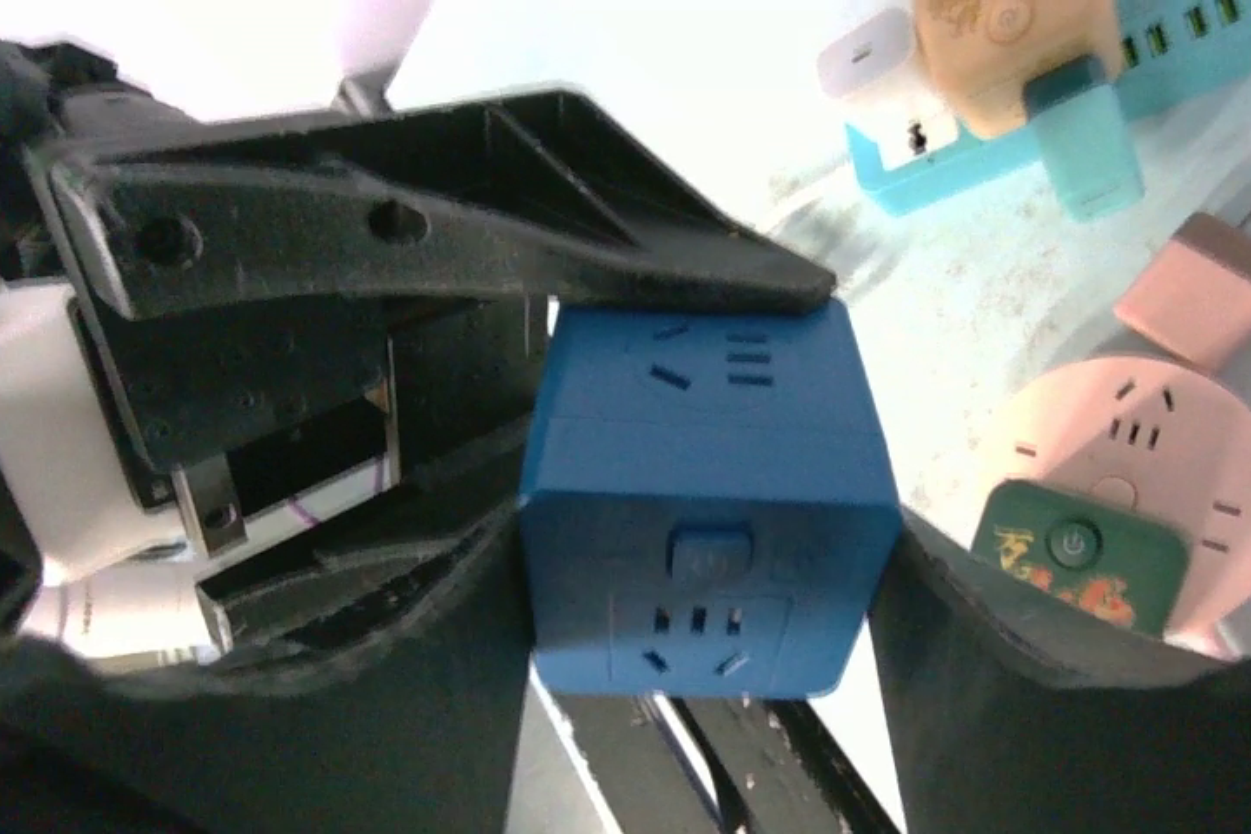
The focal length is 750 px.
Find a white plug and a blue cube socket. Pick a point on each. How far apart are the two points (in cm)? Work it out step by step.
White plug: pixel (876, 86), depth: about 29.1 cm
Blue cube socket: pixel (713, 499), depth: about 10.9 cm
Difference in the image plane: about 15.6 cm
Depth difference = 29.1 - 10.9 = 18.2 cm
Distance = sqrt(difference in the image plane^2 + depth difference^2) = sqrt(15.6^2 + 18.2^2) = 24.0 cm
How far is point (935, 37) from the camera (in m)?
0.256
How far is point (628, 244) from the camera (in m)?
0.144
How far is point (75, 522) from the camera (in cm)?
14.3
